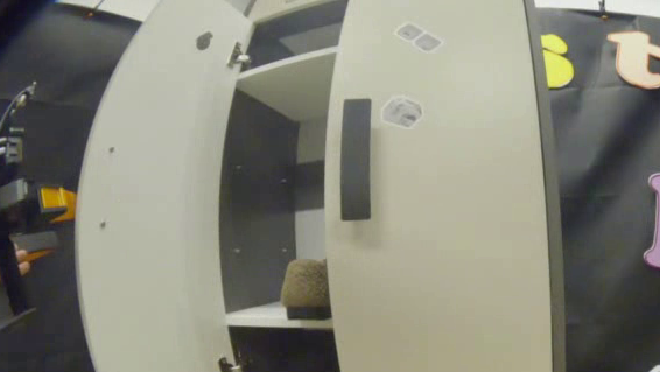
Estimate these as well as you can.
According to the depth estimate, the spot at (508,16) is 0.461 meters from the camera.
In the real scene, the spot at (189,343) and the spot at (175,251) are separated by 0.145 meters, point to point.
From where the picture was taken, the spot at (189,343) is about 0.481 meters away.
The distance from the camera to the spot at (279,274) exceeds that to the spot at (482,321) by 0.394 meters.
